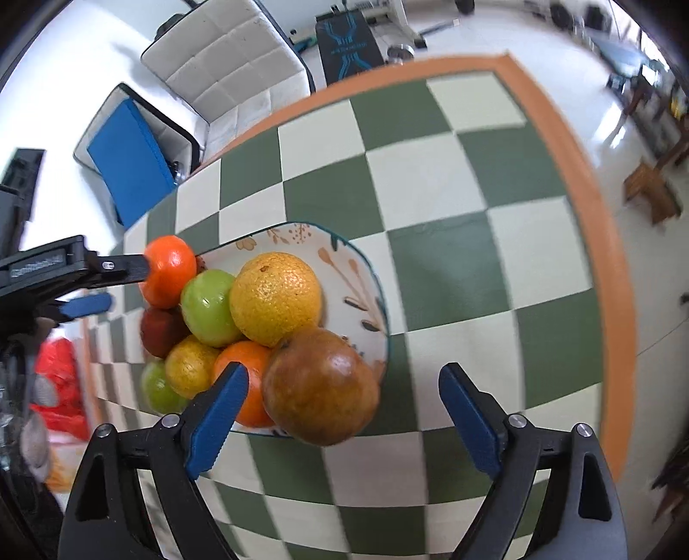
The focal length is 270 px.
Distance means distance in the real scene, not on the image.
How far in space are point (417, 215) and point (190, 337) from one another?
205mm

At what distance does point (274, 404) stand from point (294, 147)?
22.5 centimetres

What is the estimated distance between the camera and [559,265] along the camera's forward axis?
0.487ft

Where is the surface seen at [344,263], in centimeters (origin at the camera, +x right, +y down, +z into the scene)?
(0.1, -2.0, 18.0)

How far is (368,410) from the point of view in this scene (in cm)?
12.6

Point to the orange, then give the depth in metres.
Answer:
(170, 272), 0.180 metres

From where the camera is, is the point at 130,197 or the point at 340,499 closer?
the point at 340,499

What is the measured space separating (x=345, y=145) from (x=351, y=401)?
20.5cm

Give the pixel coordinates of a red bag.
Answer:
(58, 379)

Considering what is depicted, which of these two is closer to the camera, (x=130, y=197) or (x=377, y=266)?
(x=377, y=266)

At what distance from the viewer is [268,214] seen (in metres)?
0.23

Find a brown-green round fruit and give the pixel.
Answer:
[320,387]

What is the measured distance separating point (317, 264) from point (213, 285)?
0.08m

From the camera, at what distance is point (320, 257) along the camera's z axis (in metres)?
0.19

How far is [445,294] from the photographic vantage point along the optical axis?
0.18m

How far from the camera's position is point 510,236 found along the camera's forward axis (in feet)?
0.54

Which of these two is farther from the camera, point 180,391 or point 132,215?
point 132,215

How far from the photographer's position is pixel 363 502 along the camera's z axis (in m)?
0.18

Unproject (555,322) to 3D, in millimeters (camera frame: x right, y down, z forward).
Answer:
(155, 22, 146)

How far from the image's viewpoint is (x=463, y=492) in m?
0.15
